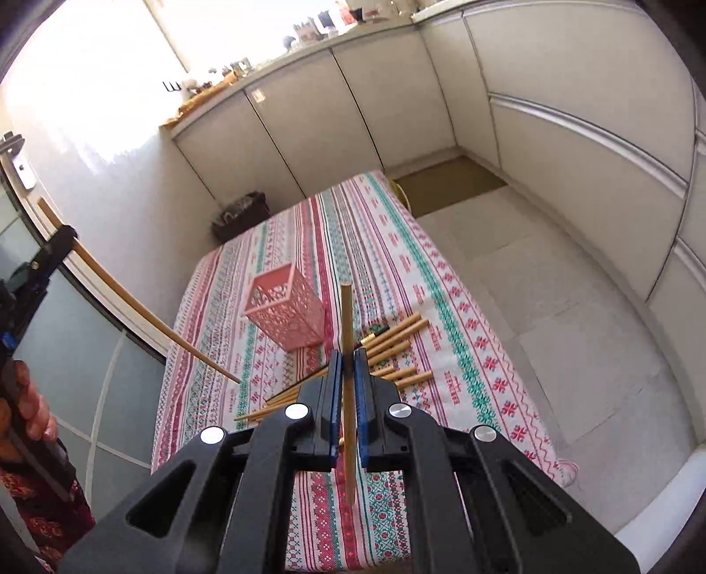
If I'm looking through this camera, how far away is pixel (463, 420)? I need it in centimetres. It's roughly 23.9 cm from the lens.
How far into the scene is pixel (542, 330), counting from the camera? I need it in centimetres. I'd say 54.9 cm.
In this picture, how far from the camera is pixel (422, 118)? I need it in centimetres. Estimated at 105.5 cm.
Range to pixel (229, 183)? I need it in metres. I'd estimate 1.156 m.
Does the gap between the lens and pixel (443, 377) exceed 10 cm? yes
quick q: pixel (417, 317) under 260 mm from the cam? no
